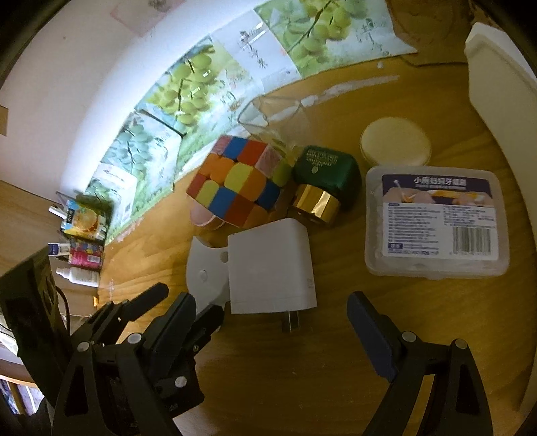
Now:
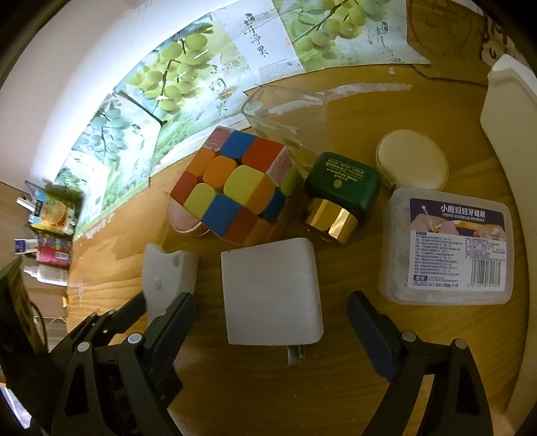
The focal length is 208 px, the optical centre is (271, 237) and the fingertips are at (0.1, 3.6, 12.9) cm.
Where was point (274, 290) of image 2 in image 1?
[268, 263]
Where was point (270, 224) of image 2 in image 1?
[267, 211]
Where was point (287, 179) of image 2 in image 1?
[277, 172]
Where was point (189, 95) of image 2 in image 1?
[203, 108]
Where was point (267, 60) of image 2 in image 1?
[267, 71]
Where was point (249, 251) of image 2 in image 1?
[248, 232]
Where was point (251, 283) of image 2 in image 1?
[250, 259]
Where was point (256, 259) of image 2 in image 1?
[254, 239]
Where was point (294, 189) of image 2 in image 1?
[287, 181]
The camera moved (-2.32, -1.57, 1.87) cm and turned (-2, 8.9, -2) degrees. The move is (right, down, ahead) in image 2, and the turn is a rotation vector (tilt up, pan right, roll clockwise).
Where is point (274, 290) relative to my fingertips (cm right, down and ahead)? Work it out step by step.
In image 1: (268, 263)
Lens distortion: small
Corrected for the turn = (268, 263) rotated by (2, -8.9, 2) degrees = (235, 255)
Disparity in x = 235 - 274 = -39 px
Pixels from centre = 235 - 271 = -36 px
Depth = (focal length * move right - pixels from centre * move ahead) / disparity = (208 * (-2.32) - (-36) * 1.87) / (-39) = (-482.56 - (-67.32)) / (-39) = -415.24 / (-39) = 10.6 cm
Right of the camera = (x - centre x) * depth / focal length = (274 - 271) * 10.6 / 208 = 0.2 cm
Down from the camera = (y - centre y) * depth / focal length = (290 - 237) * 10.6 / 208 = 2.7 cm
Offset = (right, down, depth) - fingertips = (0.2, 2.7, 10.6) - (0.1, 3.6, 12.9) = (0.1, -0.9, -2.3) cm
Between the fingers? maybe
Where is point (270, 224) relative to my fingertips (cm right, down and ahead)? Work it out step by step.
In image 1: (267, 211)
Lens distortion: small
Corrected for the turn = (267, 211) rotated by (2, -8.9, 2) degrees = (235, 202)
Disparity in x = 235 - 270 = -35 px
Pixels from centre = 235 - 271 = -36 px
Depth = (focal length * move right - pixels from centre * move ahead) / disparity = (208 * (-2.32) - (-36) * 1.87) / (-35) = (-482.56 - (-67.32)) / (-35) = -415.24 / (-35) = 11.9 cm
Right of the camera = (x - centre x) * depth / focal length = (270 - 271) * 11.9 / 208 = -0.1 cm
Down from the camera = (y - centre y) * depth / focal length = (224 - 237) * 11.9 / 208 = -0.7 cm
Offset = (right, down, depth) - fingertips = (-0.1, -0.7, 11.9) - (0.1, 3.6, 12.9) = (-0.2, -4.3, -1.0) cm
Between the fingers? no
